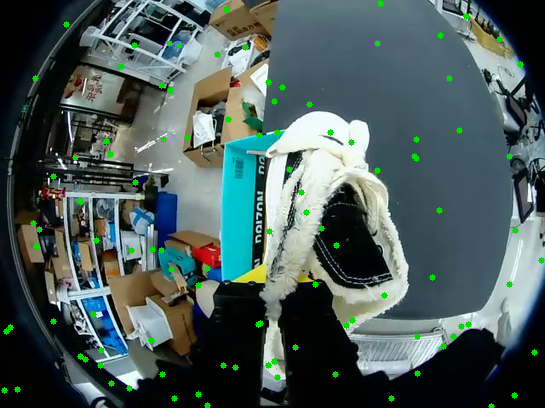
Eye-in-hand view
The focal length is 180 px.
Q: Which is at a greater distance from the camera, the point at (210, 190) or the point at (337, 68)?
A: the point at (210, 190)
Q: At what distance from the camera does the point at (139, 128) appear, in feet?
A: 9.4 feet
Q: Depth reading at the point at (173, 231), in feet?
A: 6.1 feet
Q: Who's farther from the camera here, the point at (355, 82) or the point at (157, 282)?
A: the point at (157, 282)
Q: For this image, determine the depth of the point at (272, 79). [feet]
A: 1.4 feet
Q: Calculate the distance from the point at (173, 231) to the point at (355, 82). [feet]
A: 7.1 feet
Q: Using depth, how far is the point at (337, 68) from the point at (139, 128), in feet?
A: 13.7 feet
